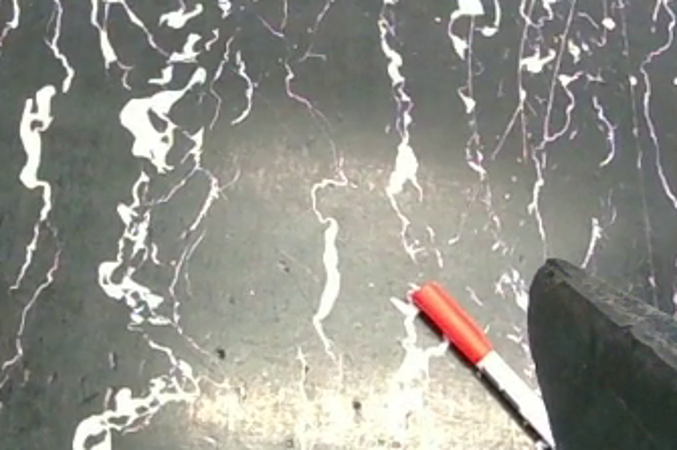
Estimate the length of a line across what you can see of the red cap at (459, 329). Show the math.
Real size: about 4.2 cm
Endpoints: (420, 286), (484, 356)
Size in pixels = sqrt((484 - 420)^2 + (356 - 286)^2) = 95 px
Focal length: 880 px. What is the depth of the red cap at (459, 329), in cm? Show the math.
Distance from the camera = focal length * real size / size in pixels = 880 * 4.2 / 95 = 38.9 cm
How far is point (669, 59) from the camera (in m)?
0.478
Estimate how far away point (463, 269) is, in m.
0.414
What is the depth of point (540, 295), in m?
0.148
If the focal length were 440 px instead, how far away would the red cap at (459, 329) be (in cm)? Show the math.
Distance from the camera = focal length * real size / size in pixels = 440 * 4.2 / 95 = 19.5 cm
